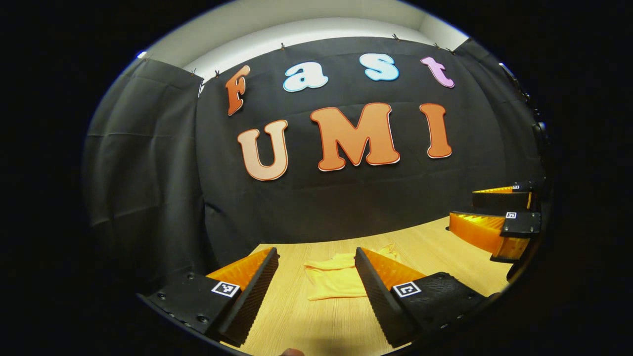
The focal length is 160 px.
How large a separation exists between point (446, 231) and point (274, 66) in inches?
53.66

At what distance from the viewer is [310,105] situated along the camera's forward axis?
687 mm

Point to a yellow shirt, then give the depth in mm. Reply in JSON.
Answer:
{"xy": [334, 281], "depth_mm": 399}

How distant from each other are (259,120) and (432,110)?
0.90 meters

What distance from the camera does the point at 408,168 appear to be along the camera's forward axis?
2.134ft

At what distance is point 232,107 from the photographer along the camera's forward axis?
75.5 centimetres

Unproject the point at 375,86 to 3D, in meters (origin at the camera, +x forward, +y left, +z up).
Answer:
(0.591, -0.282, 0.518)

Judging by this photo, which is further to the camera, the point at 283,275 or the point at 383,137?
the point at 383,137

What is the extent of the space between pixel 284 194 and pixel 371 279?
27.87 inches

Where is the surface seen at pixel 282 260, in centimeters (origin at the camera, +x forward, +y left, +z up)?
(59.0, 14.6, -38.4)

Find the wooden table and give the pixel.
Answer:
(307,326)

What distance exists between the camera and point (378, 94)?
59.6cm

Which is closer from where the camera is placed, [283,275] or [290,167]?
[283,275]

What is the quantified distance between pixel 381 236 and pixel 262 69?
1.25m

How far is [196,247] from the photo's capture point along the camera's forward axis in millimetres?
603

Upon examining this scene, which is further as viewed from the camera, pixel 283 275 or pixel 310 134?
pixel 310 134

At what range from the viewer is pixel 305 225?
77.7 centimetres

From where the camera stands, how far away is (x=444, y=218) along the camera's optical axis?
636 mm

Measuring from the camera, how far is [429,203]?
66.2cm
